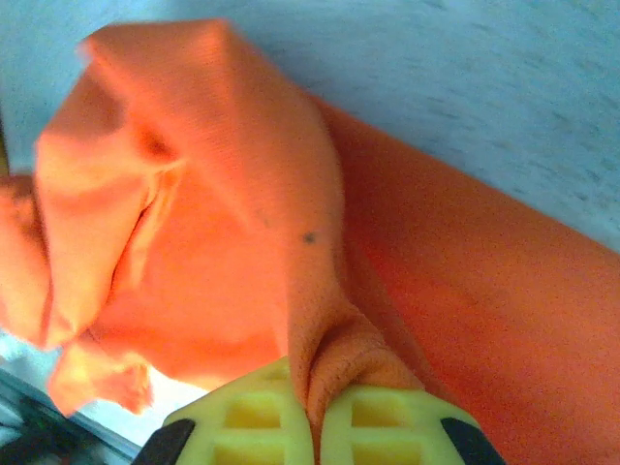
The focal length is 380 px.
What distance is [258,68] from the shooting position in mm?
150

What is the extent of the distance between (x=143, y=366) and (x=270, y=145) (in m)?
0.242

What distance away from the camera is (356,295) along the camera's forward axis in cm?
15.1

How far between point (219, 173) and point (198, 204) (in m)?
0.077

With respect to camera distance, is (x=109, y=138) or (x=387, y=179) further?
(x=109, y=138)

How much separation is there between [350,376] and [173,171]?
0.171m

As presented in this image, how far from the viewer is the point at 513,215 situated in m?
0.135

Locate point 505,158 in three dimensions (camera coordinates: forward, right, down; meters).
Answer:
(0.135, 0.070, -0.028)

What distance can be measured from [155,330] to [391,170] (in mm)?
201

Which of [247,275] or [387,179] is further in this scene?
[247,275]

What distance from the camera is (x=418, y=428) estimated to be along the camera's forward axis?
2.38 inches

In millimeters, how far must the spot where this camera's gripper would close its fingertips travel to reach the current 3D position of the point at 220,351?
154

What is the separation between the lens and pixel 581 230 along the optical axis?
0.127 meters

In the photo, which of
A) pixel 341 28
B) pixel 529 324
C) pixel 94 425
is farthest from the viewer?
pixel 94 425

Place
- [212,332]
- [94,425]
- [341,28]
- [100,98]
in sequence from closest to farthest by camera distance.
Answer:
[341,28] < [100,98] < [212,332] < [94,425]

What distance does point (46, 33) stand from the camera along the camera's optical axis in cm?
28.6

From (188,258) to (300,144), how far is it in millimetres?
133

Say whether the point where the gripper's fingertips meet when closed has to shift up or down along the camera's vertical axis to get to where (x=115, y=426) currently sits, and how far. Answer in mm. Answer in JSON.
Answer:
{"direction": "down", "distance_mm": 151}

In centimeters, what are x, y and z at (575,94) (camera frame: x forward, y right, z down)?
(12.1, 8.5, -4.6)

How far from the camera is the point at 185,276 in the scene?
23.8 cm

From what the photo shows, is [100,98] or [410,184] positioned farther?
[100,98]

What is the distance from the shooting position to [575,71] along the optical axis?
11.9 centimetres

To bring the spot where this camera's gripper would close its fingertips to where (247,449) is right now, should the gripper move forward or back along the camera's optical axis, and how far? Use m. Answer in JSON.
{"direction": "back", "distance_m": 0.034}

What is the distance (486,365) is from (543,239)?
54 millimetres

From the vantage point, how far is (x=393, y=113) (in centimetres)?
15.4

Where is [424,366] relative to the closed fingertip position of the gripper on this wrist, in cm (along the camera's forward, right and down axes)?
(6.3, 4.5, 1.9)

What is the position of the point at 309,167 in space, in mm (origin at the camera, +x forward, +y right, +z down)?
(126, -1, -23)
